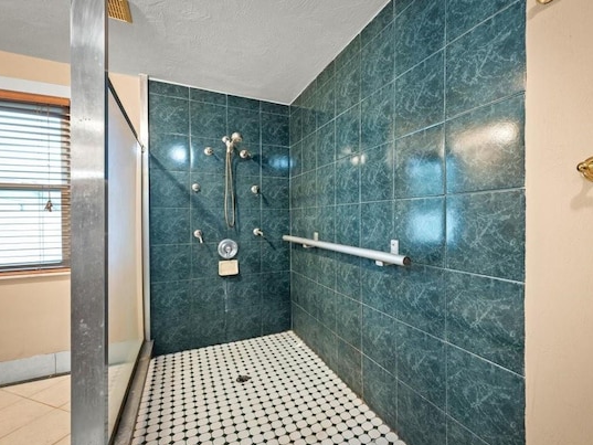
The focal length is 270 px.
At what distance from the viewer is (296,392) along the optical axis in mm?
1531

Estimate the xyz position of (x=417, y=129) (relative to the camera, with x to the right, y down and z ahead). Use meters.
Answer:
(0.48, -0.36, 1.02)

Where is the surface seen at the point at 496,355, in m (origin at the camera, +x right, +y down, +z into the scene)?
(0.59, 0.39, 0.76)

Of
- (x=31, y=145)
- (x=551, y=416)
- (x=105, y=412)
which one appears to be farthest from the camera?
(x=31, y=145)

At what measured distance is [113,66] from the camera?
183cm

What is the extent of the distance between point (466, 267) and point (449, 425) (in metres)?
0.57

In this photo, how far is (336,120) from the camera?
163 centimetres

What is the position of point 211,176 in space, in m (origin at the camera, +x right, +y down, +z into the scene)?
(-0.65, -0.36, 2.14)

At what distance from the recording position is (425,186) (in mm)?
991

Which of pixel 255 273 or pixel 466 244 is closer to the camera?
pixel 466 244

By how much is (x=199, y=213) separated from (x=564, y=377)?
2.09 meters

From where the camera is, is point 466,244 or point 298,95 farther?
point 298,95

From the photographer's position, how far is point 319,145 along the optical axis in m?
1.83

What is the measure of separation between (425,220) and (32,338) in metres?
2.41

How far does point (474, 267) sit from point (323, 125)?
1.31 metres

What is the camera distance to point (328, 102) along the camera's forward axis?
1.71 m

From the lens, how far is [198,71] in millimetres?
1856

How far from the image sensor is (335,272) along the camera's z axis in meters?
1.67

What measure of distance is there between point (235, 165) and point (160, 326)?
1.31 metres

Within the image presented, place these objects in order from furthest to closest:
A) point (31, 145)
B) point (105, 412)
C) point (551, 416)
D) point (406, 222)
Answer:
point (31, 145) > point (406, 222) > point (105, 412) > point (551, 416)

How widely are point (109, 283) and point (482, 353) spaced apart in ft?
4.31

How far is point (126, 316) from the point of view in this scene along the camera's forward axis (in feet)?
4.84

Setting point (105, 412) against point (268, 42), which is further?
point (268, 42)
